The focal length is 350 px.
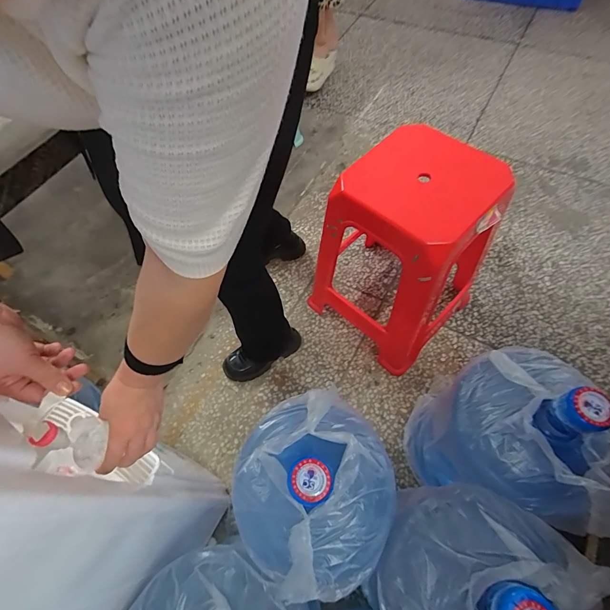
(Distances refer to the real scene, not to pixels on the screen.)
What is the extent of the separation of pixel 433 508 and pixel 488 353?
0.271 m

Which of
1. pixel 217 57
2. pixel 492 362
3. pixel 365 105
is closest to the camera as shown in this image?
pixel 217 57

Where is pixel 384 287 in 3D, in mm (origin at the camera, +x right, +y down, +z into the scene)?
(252, -52, 1121)

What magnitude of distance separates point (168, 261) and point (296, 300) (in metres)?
0.845

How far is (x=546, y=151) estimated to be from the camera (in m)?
1.431

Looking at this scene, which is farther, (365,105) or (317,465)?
(365,105)

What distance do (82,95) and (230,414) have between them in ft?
2.822

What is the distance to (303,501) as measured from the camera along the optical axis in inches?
16.29

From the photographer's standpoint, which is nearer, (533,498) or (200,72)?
(200,72)

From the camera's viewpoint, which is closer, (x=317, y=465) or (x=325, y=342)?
(x=317, y=465)

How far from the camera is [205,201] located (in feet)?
0.713

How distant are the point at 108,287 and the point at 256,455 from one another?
899 millimetres

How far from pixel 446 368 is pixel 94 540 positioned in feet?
2.917

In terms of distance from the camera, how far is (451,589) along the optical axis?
0.427 m

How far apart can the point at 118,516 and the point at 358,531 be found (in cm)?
31.5

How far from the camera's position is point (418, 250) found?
0.639m

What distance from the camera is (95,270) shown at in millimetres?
1193

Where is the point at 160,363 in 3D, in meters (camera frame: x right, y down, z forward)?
(-0.155, 0.064, 0.365)

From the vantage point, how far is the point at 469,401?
58.3cm

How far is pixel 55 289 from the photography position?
1149 mm

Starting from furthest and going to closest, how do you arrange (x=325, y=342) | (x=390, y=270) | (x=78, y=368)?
(x=390, y=270) → (x=325, y=342) → (x=78, y=368)

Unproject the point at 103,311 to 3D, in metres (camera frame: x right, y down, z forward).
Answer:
(-0.655, 0.024, 1.110)

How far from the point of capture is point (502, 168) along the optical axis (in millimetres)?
692
